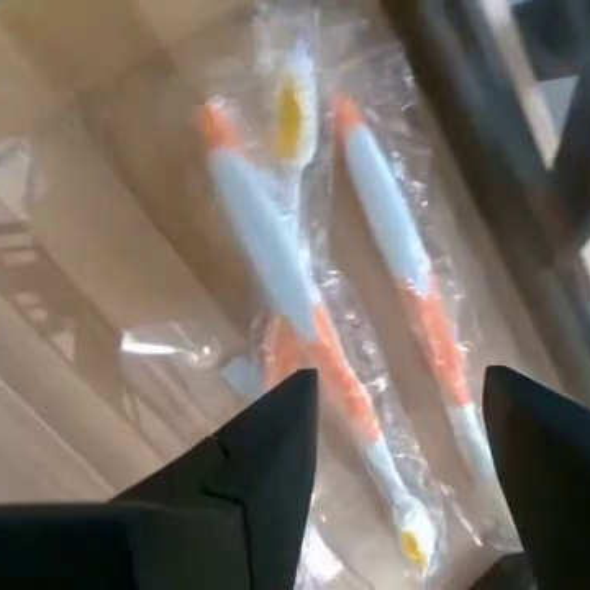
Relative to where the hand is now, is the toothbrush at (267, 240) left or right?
It's left for the toothbrush at (267, 240).
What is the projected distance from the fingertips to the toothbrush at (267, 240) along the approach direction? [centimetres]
5.0 cm ahead.
